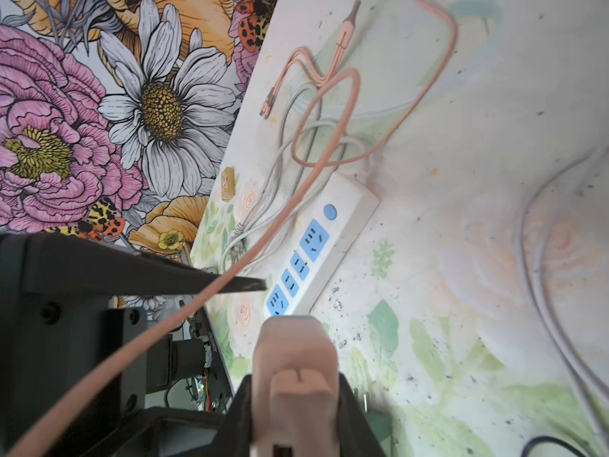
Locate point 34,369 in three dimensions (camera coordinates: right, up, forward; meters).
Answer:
(-0.092, -0.045, 0.081)

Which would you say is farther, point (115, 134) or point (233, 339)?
point (115, 134)

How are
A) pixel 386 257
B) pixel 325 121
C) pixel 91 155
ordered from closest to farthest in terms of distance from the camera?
pixel 386 257
pixel 325 121
pixel 91 155

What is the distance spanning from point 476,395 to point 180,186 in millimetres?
637

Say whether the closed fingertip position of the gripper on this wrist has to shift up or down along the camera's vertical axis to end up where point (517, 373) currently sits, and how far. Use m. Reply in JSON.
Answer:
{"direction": "down", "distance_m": 0.031}

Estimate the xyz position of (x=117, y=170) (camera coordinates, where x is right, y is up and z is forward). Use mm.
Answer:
(-396, 112, 529)

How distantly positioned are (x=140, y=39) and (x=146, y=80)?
61 millimetres

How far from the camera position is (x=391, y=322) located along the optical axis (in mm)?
228

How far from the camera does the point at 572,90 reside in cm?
17.2

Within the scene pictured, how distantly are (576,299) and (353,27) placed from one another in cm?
30.2

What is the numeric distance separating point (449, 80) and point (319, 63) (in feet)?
0.654

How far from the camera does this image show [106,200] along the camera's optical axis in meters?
0.542

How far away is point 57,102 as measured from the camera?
0.440 metres

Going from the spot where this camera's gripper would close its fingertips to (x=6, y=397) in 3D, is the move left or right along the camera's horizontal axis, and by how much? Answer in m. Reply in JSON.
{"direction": "left", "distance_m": 0.089}

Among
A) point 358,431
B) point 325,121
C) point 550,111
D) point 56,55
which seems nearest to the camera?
point 358,431

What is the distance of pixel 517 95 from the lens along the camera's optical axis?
19.2 cm

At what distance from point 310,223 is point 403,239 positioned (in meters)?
0.098

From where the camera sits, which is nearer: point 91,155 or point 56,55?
point 56,55

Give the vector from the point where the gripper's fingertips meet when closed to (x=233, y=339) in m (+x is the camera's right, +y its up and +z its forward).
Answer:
(-0.115, -0.120, 0.327)

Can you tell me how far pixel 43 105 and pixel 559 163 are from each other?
2.237 feet

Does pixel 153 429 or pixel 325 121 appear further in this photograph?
pixel 325 121

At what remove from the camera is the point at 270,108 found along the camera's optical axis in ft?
1.464

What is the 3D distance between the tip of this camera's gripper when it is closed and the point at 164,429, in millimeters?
76

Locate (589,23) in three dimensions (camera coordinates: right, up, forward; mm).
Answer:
(175, 118, 173)

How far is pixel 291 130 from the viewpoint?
39.3 centimetres

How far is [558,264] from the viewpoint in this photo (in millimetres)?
159

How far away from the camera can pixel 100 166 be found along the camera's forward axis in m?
0.511
